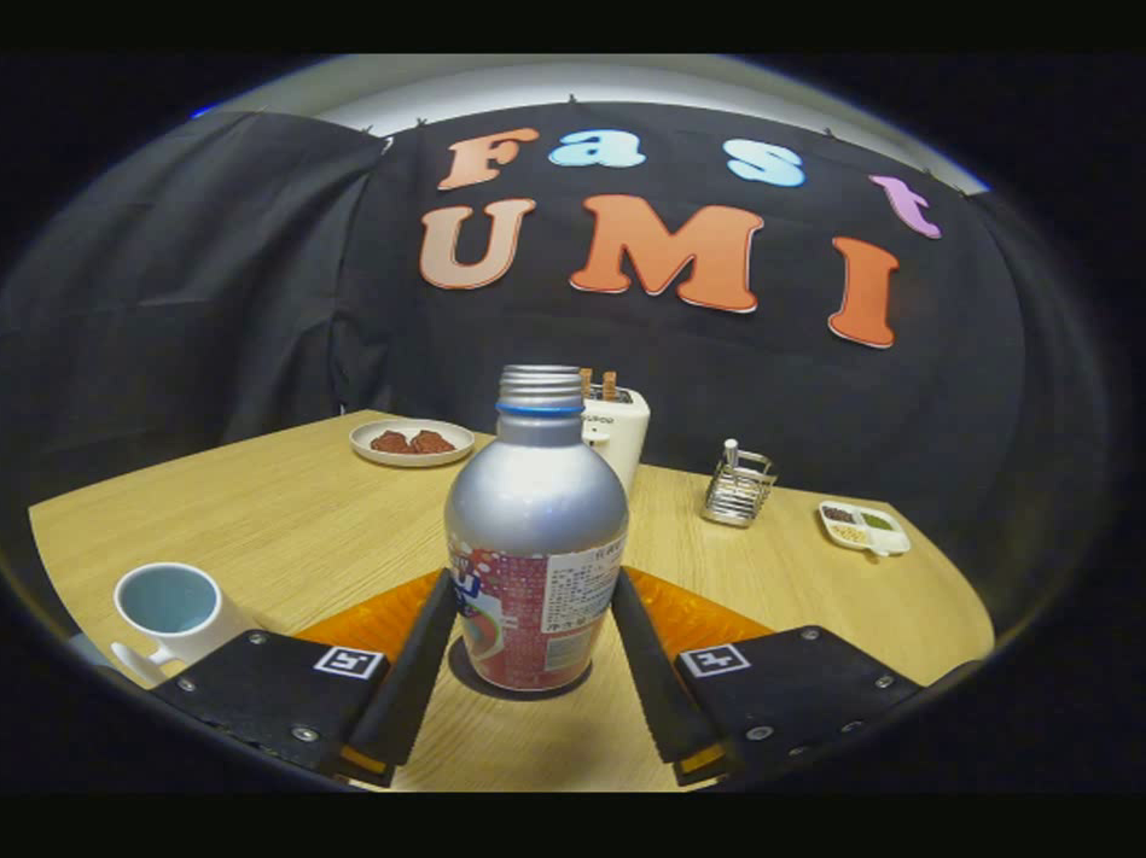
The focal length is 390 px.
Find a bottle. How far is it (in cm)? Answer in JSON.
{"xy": [535, 555], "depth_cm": 10.7}
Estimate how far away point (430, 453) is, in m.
0.614
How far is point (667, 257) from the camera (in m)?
0.647
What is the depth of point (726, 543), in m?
0.398
